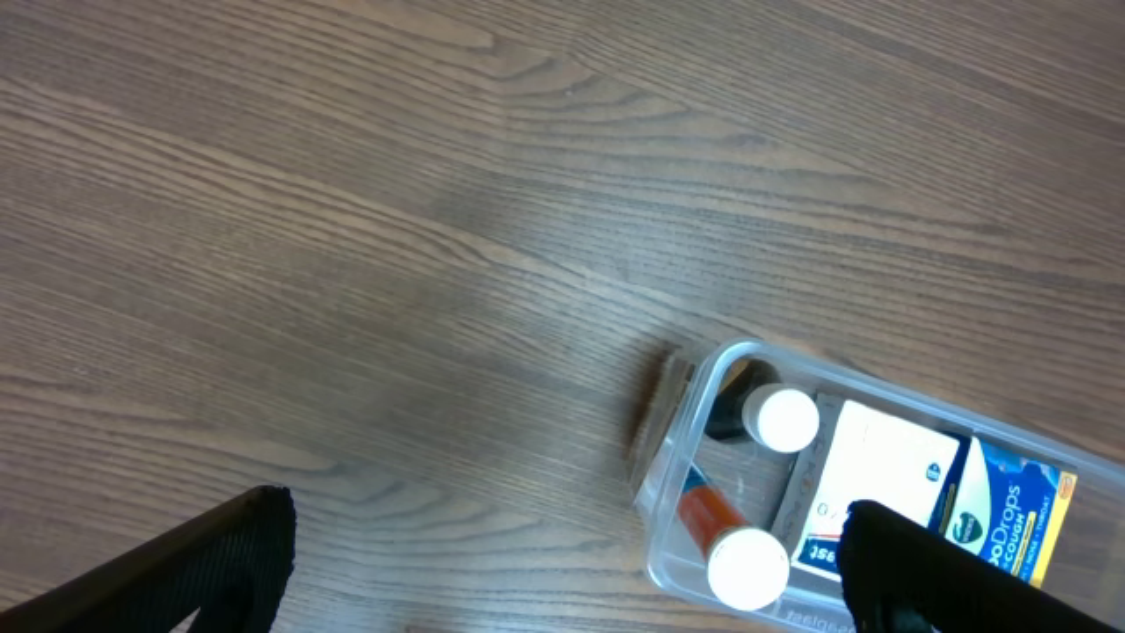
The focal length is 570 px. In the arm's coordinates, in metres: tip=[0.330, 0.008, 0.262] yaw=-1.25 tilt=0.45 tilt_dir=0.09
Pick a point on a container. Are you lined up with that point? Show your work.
Container: at (747, 472)
Going straight down, the gripper lands at: (515, 361)
Gap right in the picture: about 0.155 m
Gap up in the picture: about -0.073 m
Picture right, in the arm's axes = (cos(yaw), sin(yaw)) = (cos(-1.25), sin(-1.25)) = (0.315, -0.949)
Picture up, in the arm's axes = (-sin(yaw), cos(yaw)) = (0.949, 0.315)
Move = gap right * picture right + gap up * picture up = 0.155 * (0.315, -0.949) + (-0.073) * (0.949, 0.315) = (-0.020, -0.170) m
Goal = tip + move = (0.330, 0.008) + (-0.020, -0.170) = (0.310, -0.162) m
Length of the move = sqrt((-0.020)^2 + (-0.170)^2) = 0.171 m
Lined up (within 0.02 m)? 0.171 >= 0.02, so no
